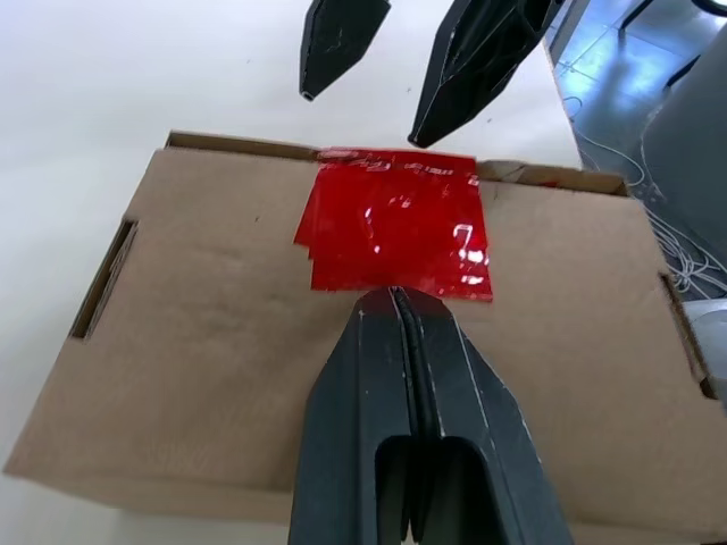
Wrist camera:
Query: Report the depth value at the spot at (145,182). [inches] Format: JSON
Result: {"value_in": 4.7}
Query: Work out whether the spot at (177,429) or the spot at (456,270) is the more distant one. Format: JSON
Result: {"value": "spot at (456,270)"}
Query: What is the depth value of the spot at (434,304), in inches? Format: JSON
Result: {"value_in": 3.4}
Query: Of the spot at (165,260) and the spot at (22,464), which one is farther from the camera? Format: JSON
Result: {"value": "spot at (165,260)"}
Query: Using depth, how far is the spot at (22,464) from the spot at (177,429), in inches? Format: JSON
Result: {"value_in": 1.1}
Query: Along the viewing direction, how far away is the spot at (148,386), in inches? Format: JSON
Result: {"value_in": 3.5}
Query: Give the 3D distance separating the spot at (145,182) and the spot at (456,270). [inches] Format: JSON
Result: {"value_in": 3.4}
